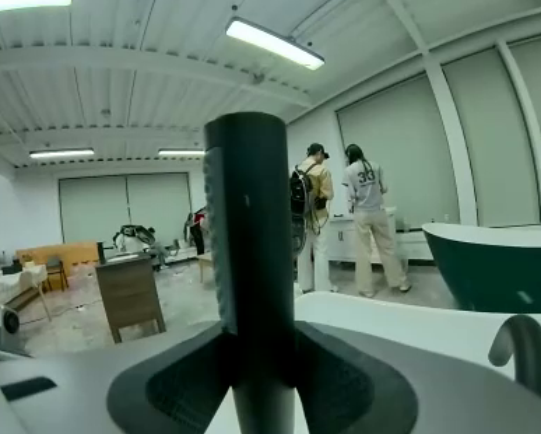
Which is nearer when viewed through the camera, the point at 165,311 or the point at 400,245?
the point at 165,311

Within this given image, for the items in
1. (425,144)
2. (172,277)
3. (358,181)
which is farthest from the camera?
(172,277)

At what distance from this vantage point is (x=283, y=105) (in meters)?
3.67

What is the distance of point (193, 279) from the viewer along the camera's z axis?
11.885 ft

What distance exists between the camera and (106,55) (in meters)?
1.46

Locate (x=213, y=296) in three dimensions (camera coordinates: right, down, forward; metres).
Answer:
(-0.762, 1.061, 2.677)

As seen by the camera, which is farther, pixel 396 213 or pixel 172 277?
pixel 172 277

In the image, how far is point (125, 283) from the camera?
148.7 centimetres

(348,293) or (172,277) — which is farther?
(172,277)

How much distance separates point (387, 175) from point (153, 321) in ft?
11.72

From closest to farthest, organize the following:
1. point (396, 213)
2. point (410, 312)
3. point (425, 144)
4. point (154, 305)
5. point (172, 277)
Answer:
point (410, 312), point (154, 305), point (425, 144), point (396, 213), point (172, 277)

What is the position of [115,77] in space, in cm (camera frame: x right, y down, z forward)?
(-191.1, -173.0, 196.3)

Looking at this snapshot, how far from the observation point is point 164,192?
4.82 m

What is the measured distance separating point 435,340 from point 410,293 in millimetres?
1673

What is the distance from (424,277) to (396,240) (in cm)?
72.9

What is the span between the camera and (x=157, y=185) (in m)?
4.71

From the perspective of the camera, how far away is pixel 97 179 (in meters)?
3.97

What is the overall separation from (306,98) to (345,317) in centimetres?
347.4

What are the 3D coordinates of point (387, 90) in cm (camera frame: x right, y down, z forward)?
(174.3, -185.6, 262.7)

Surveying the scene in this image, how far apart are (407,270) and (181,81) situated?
3.92m

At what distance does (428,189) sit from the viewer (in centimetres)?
246.3

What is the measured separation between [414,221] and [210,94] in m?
3.53

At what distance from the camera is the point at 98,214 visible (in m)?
4.01
